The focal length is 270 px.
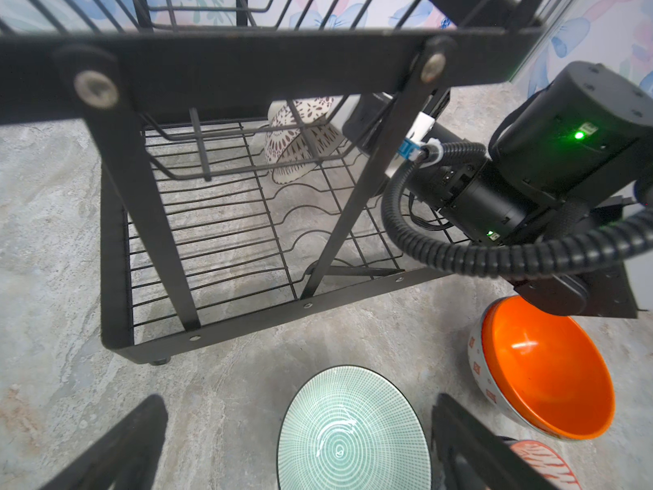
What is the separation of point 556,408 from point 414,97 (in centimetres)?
31.5

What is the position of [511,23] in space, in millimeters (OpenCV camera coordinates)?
(60, -68, 98)

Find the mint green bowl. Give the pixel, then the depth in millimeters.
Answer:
(353, 437), 238 millimeters

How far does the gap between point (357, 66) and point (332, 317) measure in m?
0.250

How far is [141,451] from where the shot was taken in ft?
0.238

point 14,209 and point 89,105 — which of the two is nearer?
point 89,105

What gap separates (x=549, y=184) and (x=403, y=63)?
17.2 centimetres

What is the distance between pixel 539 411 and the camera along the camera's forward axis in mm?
277

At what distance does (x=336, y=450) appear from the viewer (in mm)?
231

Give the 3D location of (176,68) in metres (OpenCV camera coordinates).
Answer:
(-0.037, -0.040, 0.065)

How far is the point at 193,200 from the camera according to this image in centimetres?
32.3

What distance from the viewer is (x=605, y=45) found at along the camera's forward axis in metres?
0.596

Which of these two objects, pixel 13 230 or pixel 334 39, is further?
pixel 13 230

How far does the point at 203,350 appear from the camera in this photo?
25.2cm

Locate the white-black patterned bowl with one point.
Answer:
[300, 140]

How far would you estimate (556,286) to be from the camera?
22.4 centimetres

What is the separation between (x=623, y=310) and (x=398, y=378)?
0.176 meters

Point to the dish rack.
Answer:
(253,321)

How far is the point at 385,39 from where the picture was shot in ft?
0.273

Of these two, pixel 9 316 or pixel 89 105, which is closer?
pixel 89 105
